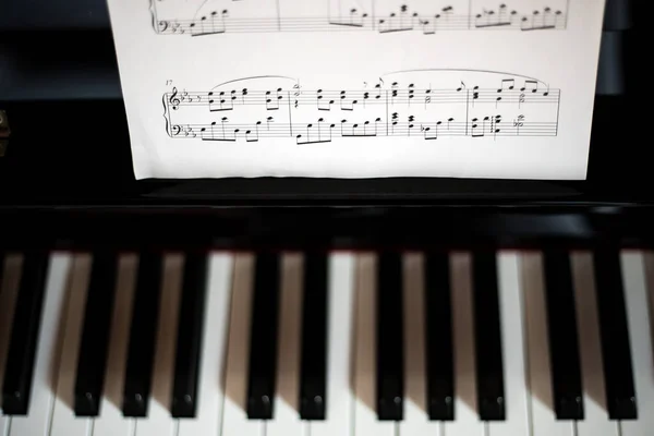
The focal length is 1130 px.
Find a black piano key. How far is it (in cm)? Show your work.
Location: (487, 337)
Endpoints: (483, 252), (492, 420)
Apparent size = √((492 − 483)² + (420 − 252)²) = 168 px
Real size ≈ 9.2 cm
Depth = focal length × real size ÷ apparent size = 1130 × 9.2 ÷ 168 = 61.9 cm
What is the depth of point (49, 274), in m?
0.647
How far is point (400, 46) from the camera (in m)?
0.560
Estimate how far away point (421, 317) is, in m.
0.627
